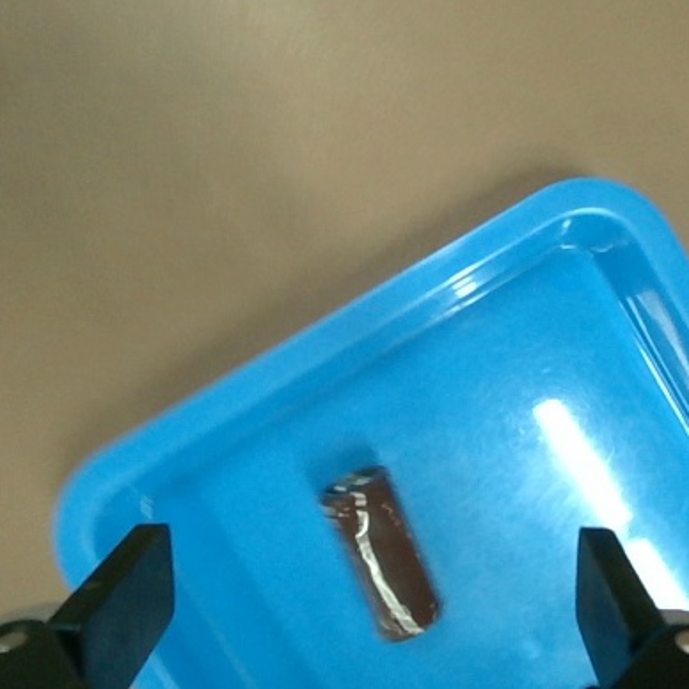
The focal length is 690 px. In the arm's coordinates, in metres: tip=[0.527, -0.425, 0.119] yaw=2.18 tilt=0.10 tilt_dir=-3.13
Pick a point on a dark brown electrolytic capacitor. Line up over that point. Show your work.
Dark brown electrolytic capacitor: at (379, 556)
Spot straight below the gripper: (376, 453)
Error right in the image ≈ 0.000 m
Error up in the image ≈ -0.037 m
Image right, in the arm's axes = (cos(yaw), sin(yaw)) = (cos(2.18), sin(2.18)) = (-0.572, 0.820)
Image up, in the arm's axes = (-sin(yaw), cos(yaw)) = (-0.820, -0.572)
Move = error right × image right + error up × image up = 0.000 × (-0.572, 0.820) + (-0.037) × (-0.820, -0.572) = (0.030, 0.021) m
Goal = tip + move = (0.527, -0.425) + (0.030, 0.021) = (0.557, -0.404) m
Distance to move = √(0.030² + 0.021²) = 0.037 m
Lined up already (within 0.02 m)? 0.037 ≥ 0.02, so no
